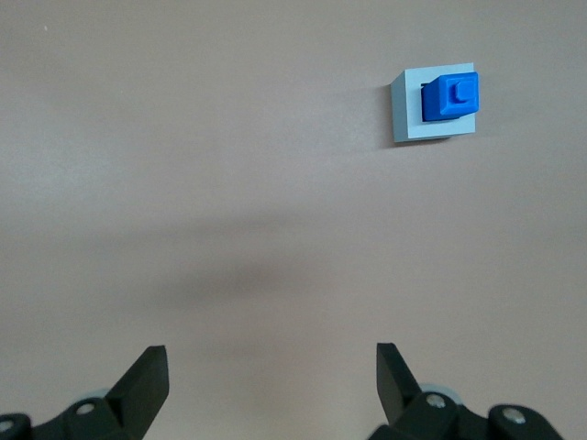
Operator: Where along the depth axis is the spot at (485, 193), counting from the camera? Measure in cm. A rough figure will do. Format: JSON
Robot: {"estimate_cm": 56}
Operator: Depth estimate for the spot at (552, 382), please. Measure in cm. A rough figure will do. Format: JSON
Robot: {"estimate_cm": 61}
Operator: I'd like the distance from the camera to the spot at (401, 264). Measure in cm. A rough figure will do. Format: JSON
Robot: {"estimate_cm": 58}
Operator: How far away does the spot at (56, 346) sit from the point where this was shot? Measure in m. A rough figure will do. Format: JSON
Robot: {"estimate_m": 0.61}
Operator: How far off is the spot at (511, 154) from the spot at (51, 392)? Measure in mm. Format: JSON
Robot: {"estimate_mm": 884}
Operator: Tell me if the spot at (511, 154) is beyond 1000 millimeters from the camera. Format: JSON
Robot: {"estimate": false}
